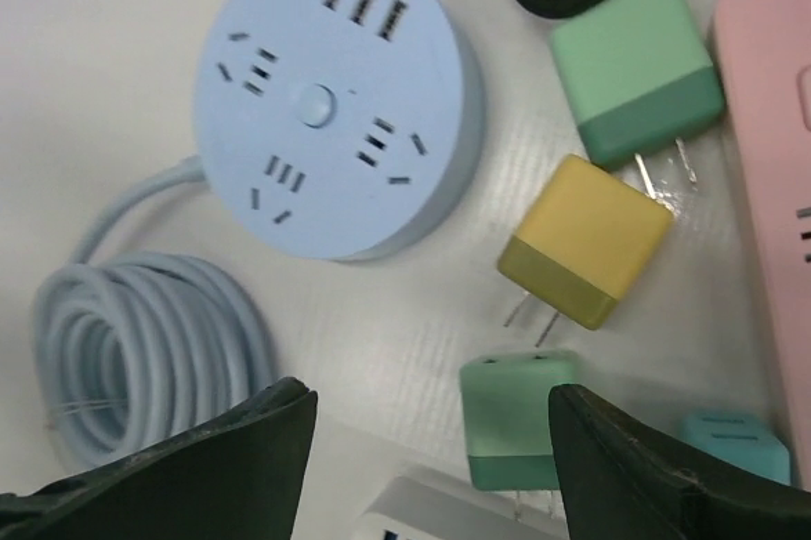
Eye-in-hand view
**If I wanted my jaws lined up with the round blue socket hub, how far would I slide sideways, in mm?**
33 mm left.

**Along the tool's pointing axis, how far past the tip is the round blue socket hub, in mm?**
96 mm.

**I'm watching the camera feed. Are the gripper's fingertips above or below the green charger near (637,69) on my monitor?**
Below.

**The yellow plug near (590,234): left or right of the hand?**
Right.

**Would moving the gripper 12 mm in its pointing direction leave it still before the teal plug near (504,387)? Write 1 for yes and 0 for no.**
1

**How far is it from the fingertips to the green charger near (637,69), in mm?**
114 mm.

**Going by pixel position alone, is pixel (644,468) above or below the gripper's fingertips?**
Below.

